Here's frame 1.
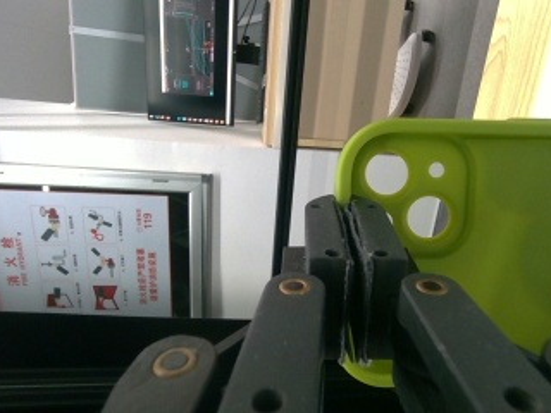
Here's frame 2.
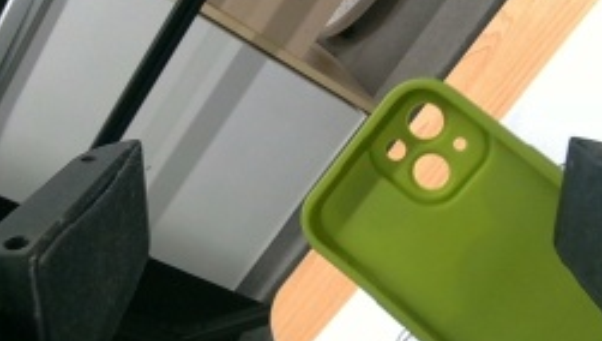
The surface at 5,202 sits 1.17 m from the camera.
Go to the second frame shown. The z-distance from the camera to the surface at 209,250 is 1.59 m.
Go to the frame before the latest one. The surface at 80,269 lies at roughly 1.32 m from the camera.
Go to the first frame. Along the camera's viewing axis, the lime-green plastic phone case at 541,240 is 0.12 m out.
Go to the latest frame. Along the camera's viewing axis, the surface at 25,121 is 1.24 m out.
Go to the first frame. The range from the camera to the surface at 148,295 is 1.37 m.
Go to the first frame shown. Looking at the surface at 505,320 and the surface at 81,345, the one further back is the surface at 81,345.
